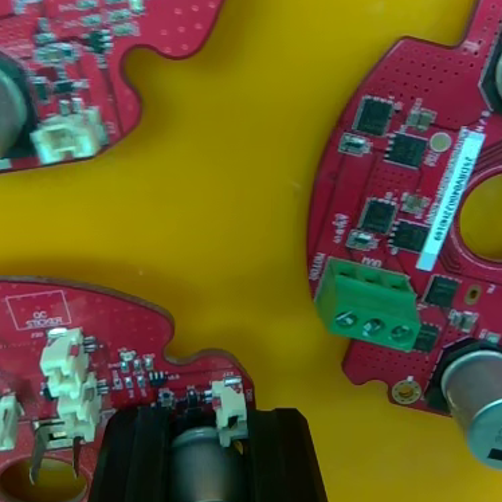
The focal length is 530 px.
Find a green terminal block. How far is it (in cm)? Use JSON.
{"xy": [369, 299], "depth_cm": 9.3}
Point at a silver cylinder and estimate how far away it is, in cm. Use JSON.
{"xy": [207, 497], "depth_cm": 8.7}
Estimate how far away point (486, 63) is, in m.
0.091
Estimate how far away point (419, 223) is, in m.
0.101
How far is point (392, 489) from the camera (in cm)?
13.1
